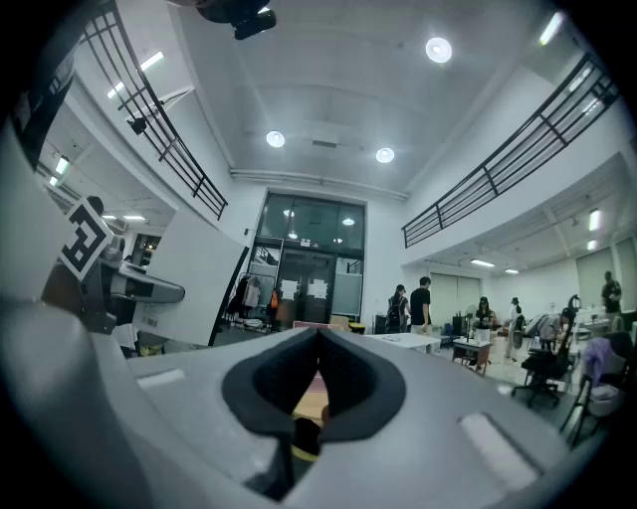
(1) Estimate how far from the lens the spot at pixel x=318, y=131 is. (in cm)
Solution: 314.8 centimetres
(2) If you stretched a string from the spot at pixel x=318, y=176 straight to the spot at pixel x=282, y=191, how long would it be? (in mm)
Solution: 1341 millimetres
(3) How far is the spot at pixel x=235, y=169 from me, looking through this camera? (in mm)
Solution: 4224 millimetres
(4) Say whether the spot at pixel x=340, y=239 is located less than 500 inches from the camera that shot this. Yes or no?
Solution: yes
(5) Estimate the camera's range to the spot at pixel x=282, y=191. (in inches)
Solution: 190.4 inches
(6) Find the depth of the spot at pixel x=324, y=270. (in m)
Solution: 4.410 metres
